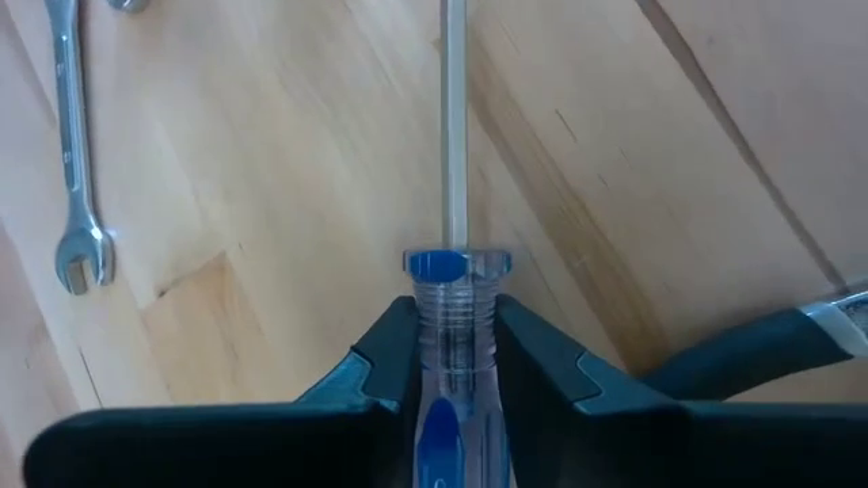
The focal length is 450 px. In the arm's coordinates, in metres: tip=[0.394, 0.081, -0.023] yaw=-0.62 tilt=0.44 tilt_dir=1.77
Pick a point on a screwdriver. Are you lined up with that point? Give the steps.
Screwdriver: pixel (441, 326)
Where the gripper would land: (474, 315)
Error right in the picture ≈ -0.002 m
Error up in the picture ≈ 0.001 m
Picture right, in the arm's axes = (cos(yaw), sin(yaw)) = (cos(-0.62), sin(-0.62)) = (0.814, -0.581)
Picture up, in the arm's axes = (-sin(yaw), cos(yaw)) = (0.581, 0.814)
Move = error right × picture right + error up × picture up = -0.002 × (0.814, -0.581) + 0.001 × (0.581, 0.814) = (-0.001, 0.002) m
Goal = tip + move = (0.394, 0.081) + (-0.001, 0.002) = (0.393, 0.083) m
Length of the move = √((-0.001)² + 0.002²) = 0.002 m
Lined up (within 0.02 m)? 0.002 < 0.02, so yes
